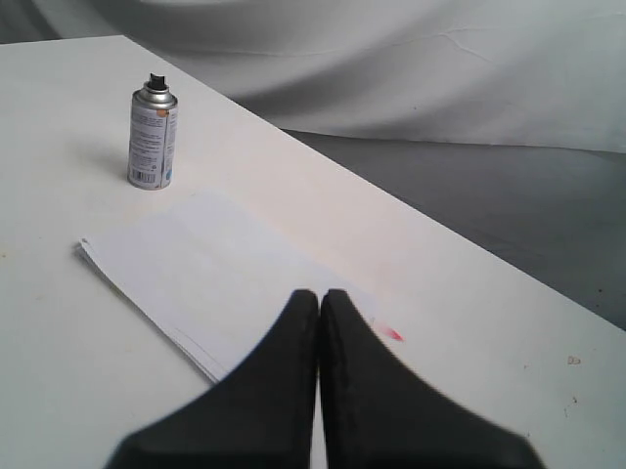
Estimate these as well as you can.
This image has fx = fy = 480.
(1) Relative to the can seen at (153,105), how far left/right, up/down and forward/back is the black nozzle seen at (157,82), using the camera's directions? In cm, please.
Solution: Right 0.4 cm, up 3.2 cm, forward 0.9 cm.
(2) Regarding the picture, is the black nozzle seen at (157,82) down or up from the paper seen at (205,269)?
Solution: Up.
